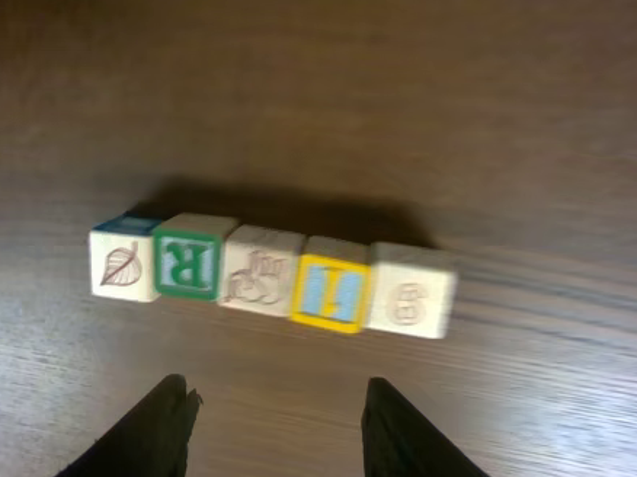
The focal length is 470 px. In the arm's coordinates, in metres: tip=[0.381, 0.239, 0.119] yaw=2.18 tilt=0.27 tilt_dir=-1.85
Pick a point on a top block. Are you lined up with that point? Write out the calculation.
Top block: pixel (188, 236)
Where the gripper would land: (317, 260)
Offset right in the picture ≈ -0.054 m
Offset up in the picture ≈ 0.008 m
Picture right, in the arm's axes = (cos(yaw), sin(yaw)) = (cos(2.18), sin(2.18)) = (-0.572, 0.820)
Picture up, in the arm's axes = (-sin(yaw), cos(yaw)) = (-0.820, -0.572)
Move = offset right · picture right + offset up · picture up = -0.054 · (-0.572, 0.820) + 0.008 · (-0.820, -0.572) = (0.024, -0.049) m
Target = tip + move = (0.381, 0.239) + (0.024, -0.049) = (0.405, 0.190) m
Distance to move = √(0.024² + (-0.049)²) = 0.055 m
Lined up (within 0.02 m)? 0.055 ≥ 0.02, so no
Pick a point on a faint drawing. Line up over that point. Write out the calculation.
Faint drawing: pixel (124, 266)
Where the gripper would land: (317, 260)
Offset right in the picture ≈ -0.084 m
Offset up in the picture ≈ -0.007 m
Picture right, in the arm's axes = (cos(yaw), sin(yaw)) = (cos(2.18), sin(2.18)) = (-0.572, 0.820)
Picture up, in the arm's axes = (-sin(yaw), cos(yaw)) = (-0.820, -0.572)
Move = offset right · picture right + offset up · picture up = -0.084 · (-0.572, 0.820) + (-0.007) · (-0.820, -0.572) = (0.054, -0.065) m
Target = tip + move = (0.381, 0.239) + (0.054, -0.065) = (0.435, 0.174) m
Distance to move = √(0.054² + (-0.065)²) = 0.085 m
Lined up before moving (within 0.02 m)? 0.085 ≥ 0.02, so no
